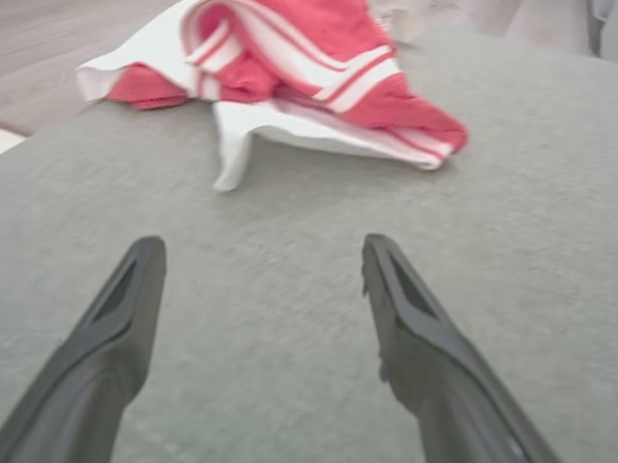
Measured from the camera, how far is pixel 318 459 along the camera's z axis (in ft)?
0.526

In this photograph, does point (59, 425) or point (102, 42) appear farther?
point (102, 42)

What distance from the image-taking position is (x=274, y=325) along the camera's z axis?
187 millimetres

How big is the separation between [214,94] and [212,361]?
0.511ft

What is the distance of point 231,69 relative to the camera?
26.9 centimetres

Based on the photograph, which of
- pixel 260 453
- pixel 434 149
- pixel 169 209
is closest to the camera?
pixel 260 453

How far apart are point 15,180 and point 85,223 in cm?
5.6

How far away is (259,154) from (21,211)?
0.118 metres

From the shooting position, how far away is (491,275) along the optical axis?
0.208 metres

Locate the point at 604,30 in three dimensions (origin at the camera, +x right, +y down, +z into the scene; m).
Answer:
(0.829, -0.568, 1.463)

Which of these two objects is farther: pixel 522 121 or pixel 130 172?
pixel 522 121

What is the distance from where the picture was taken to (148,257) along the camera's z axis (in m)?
0.093

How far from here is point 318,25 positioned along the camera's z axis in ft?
0.976

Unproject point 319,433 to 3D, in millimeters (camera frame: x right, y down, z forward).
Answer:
(3, 65, 165)

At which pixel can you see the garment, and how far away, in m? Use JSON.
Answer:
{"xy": [281, 65], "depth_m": 0.270}

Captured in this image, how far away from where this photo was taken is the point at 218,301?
0.631ft

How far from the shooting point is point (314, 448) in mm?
162

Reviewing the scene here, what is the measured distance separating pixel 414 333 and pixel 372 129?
0.634 ft
